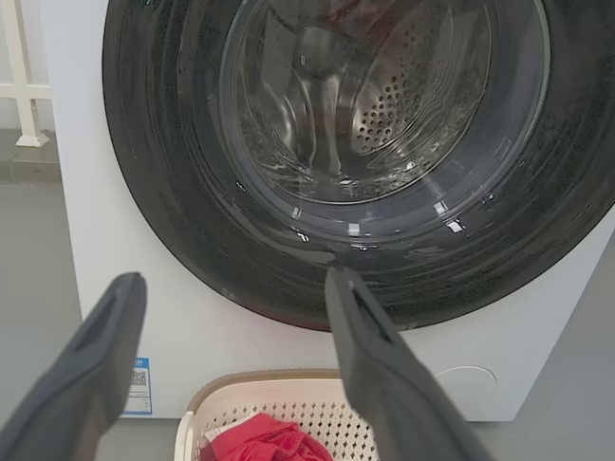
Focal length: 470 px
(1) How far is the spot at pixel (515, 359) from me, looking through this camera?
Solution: I'd say 639 mm.
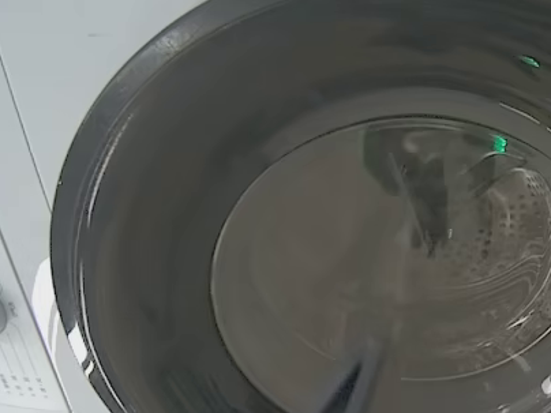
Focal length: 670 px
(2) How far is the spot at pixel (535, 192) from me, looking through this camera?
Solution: I'd say 452 mm.
